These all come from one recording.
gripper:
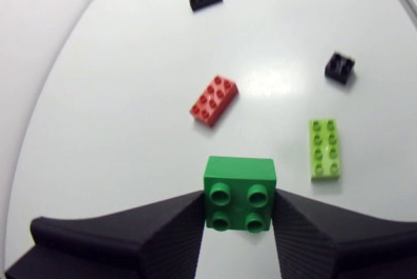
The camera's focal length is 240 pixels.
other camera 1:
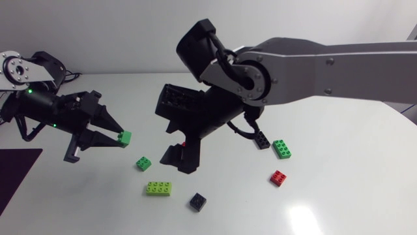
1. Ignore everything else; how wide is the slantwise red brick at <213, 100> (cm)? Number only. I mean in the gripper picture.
3.9
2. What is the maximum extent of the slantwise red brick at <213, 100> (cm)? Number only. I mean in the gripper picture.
6.6
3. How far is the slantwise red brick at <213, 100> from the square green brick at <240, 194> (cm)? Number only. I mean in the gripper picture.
20.4
